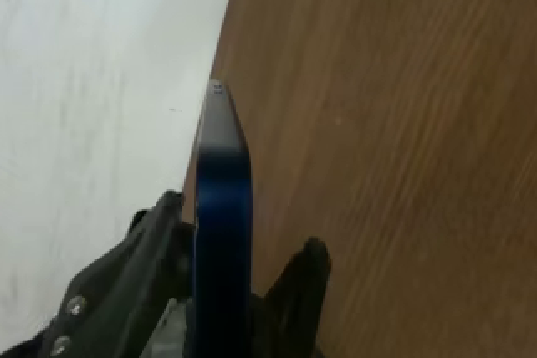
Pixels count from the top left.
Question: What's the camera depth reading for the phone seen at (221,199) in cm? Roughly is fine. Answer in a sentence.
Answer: The distance between the lens and the phone is 7 cm.

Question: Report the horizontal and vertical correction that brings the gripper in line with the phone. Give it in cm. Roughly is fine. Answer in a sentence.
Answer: Centering the claw on the phone means moving it 0 cm left and 3 cm up.

